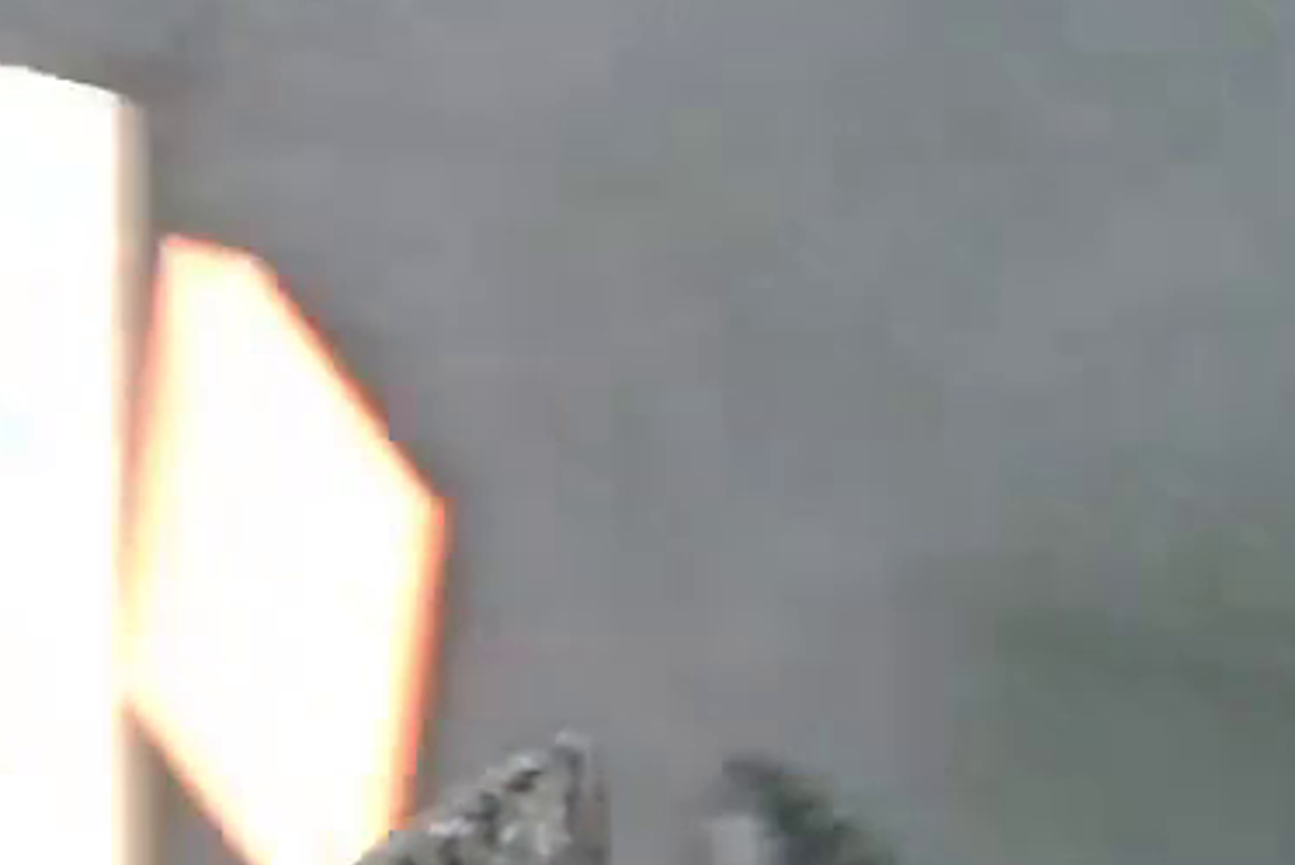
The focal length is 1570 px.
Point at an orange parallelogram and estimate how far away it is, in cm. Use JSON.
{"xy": [276, 613], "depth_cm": 17.9}
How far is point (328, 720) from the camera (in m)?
0.179
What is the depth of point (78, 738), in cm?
17.8
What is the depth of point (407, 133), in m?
0.178
